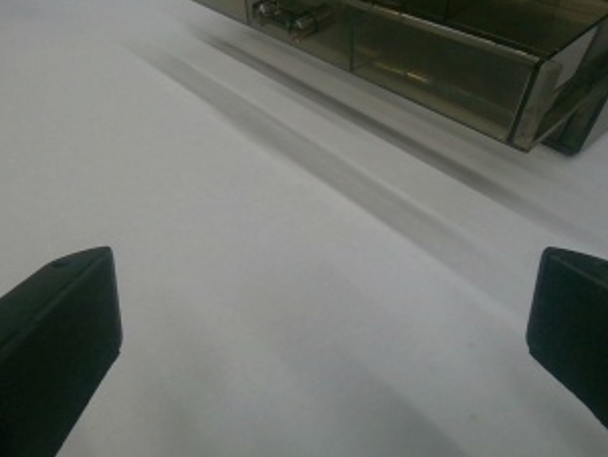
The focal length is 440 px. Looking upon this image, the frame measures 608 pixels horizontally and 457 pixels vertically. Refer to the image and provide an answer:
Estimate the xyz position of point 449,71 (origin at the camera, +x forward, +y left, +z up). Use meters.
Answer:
(0.154, -0.049, 0.053)

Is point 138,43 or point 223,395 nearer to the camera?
point 223,395

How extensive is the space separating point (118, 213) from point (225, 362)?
8.3cm

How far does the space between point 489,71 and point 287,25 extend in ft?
0.297

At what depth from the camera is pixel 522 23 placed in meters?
0.206

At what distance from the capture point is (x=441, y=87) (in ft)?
0.524

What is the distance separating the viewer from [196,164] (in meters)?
0.200

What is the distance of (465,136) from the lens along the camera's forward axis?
0.220m

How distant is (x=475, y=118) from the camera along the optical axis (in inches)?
6.12

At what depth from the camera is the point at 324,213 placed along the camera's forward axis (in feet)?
0.588

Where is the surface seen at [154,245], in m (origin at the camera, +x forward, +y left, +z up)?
(0.164, 0.057, -0.007)

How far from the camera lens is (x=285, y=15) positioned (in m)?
0.193

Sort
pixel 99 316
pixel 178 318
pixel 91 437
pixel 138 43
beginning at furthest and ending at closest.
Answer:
pixel 138 43, pixel 178 318, pixel 91 437, pixel 99 316

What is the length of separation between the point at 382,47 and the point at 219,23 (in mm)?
193

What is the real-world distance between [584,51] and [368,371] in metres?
0.123

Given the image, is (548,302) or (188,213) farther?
(188,213)

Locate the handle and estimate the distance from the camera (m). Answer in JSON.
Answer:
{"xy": [283, 15], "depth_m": 0.194}

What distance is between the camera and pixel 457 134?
222 mm
